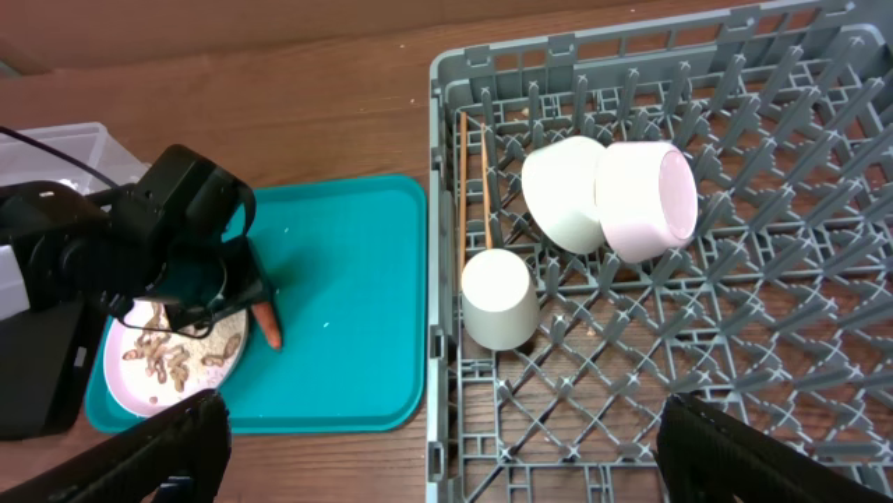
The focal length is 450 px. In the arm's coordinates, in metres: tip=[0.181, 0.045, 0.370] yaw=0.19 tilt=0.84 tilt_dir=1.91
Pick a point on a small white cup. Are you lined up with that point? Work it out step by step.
Small white cup: pixel (500, 306)
Going straight down, the gripper lands at: (509, 435)
Error right in the image ≈ 0.002 m
Error up in the image ≈ 0.095 m
Image right, in the arm's axes = (cos(yaw), sin(yaw)) = (cos(0.19), sin(0.19)) = (0.982, 0.189)
Image up, in the arm's axes = (-sin(yaw), cos(yaw)) = (-0.189, 0.982)
Move = error right · image right + error up · image up = 0.002 · (0.982, 0.189) + 0.095 · (-0.189, 0.982) = (-0.016, 0.094) m
Target = tip + move = (0.181, 0.045) + (-0.016, 0.094) = (0.165, 0.139) m
Length of the move = √((-0.016)² + 0.094²) = 0.095 m
Lined up (within 0.02 m)? 0.095 ≥ 0.02, so no
